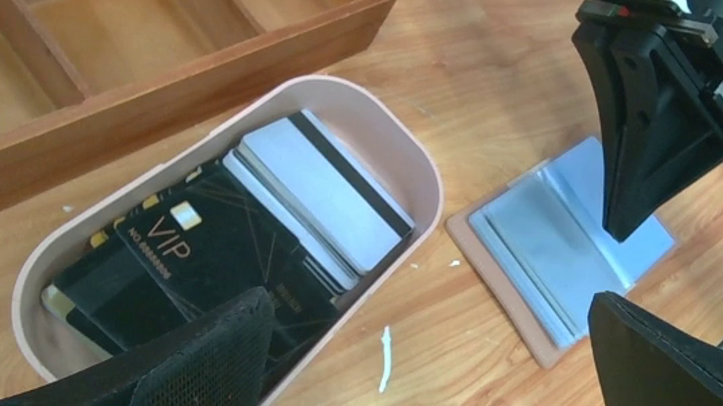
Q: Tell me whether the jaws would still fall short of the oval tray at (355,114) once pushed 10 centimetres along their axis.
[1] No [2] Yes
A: 2
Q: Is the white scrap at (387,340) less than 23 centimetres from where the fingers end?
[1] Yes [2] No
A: 1
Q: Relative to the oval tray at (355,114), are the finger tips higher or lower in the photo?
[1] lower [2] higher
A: 1
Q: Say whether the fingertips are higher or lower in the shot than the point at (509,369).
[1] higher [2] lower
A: 1
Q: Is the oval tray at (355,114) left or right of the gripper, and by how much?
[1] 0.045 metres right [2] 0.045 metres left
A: 2
